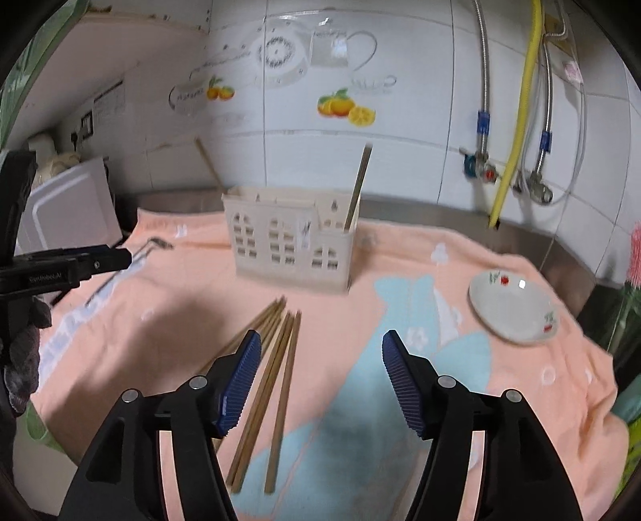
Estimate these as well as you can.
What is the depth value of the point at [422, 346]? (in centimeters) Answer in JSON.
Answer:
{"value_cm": 29.7}
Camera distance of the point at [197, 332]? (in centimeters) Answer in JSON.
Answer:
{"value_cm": 30.4}
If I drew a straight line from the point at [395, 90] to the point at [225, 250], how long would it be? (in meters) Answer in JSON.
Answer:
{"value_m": 0.439}
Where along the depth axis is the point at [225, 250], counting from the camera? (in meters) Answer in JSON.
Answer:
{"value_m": 0.475}
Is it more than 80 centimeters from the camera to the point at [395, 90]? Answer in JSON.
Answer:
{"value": false}
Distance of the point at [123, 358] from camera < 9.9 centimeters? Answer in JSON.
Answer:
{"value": false}
